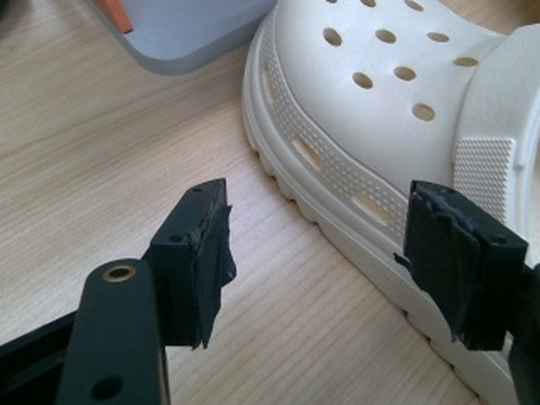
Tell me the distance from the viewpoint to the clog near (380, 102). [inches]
5 in.
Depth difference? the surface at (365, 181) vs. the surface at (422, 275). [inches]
2 in.
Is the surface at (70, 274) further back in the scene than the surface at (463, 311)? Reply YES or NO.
YES.
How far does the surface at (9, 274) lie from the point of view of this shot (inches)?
6 in.
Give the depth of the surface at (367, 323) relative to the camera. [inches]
7 in.
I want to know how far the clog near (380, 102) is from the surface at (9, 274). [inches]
7 in.
